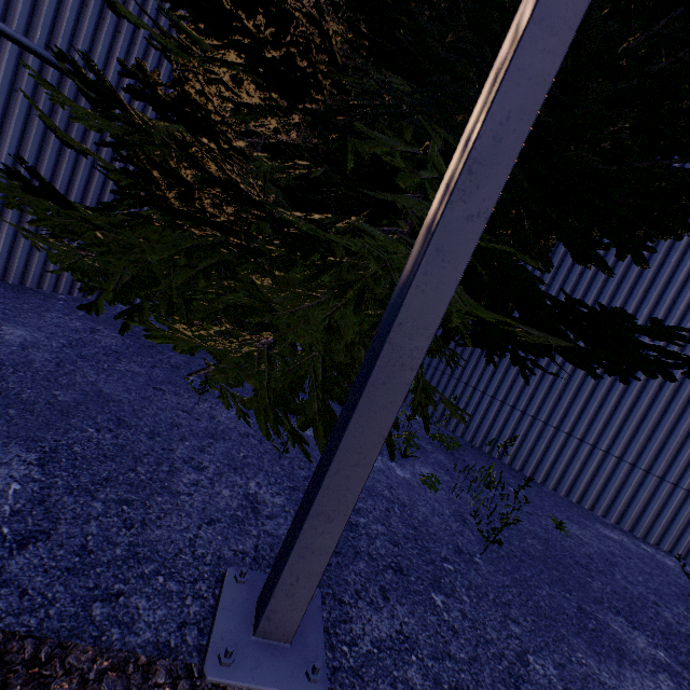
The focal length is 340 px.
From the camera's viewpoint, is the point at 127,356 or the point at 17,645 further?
the point at 127,356

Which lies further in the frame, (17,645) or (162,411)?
(162,411)

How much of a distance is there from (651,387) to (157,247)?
7.41 meters

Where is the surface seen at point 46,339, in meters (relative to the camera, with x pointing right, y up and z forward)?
(-3.06, 0.06, 3.55)

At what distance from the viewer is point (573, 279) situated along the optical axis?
604 cm

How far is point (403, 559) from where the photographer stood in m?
2.56

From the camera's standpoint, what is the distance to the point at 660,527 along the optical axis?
17.4 feet

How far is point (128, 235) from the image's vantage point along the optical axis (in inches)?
158

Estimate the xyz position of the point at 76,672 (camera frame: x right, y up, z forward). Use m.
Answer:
(-0.92, -1.12, 1.18)

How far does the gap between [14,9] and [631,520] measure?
10495 mm

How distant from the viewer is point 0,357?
2895 millimetres

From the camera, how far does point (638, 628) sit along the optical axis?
2.97 m

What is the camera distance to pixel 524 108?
124 cm

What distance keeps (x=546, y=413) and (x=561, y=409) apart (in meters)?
0.24

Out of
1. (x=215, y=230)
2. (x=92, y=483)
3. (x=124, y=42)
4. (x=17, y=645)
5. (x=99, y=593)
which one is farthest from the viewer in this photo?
(x=124, y=42)

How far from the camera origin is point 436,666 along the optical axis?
1833 mm

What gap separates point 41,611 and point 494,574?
2973mm

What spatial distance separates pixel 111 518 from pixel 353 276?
116 inches

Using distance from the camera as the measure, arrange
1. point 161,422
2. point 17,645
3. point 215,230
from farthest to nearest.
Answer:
1. point 215,230
2. point 161,422
3. point 17,645

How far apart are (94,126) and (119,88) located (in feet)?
4.11

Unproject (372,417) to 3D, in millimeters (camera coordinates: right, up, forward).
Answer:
(111, -293, 1389)

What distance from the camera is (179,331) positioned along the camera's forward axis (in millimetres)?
2824

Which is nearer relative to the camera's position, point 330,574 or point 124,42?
point 330,574
